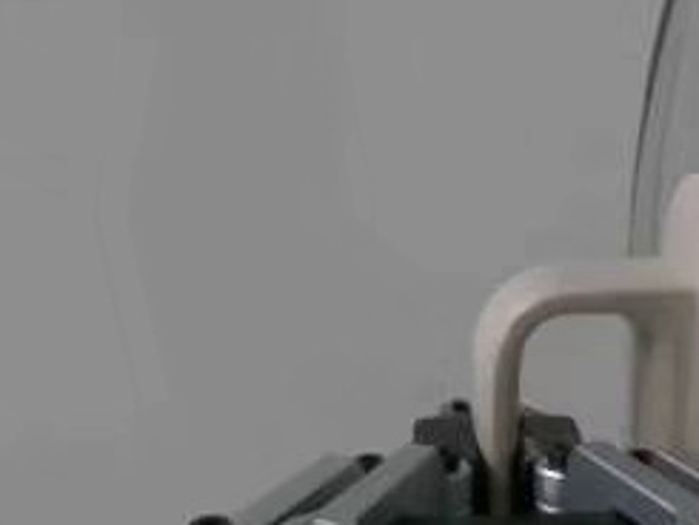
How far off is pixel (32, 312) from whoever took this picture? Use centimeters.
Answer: 55.5 cm
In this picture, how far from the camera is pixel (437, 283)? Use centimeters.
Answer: 52.7 cm
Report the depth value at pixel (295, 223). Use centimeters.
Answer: 52.8 cm
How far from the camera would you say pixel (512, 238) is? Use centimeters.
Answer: 51.8 cm
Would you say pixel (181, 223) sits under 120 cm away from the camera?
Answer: yep
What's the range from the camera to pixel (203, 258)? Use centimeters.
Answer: 53.7 cm
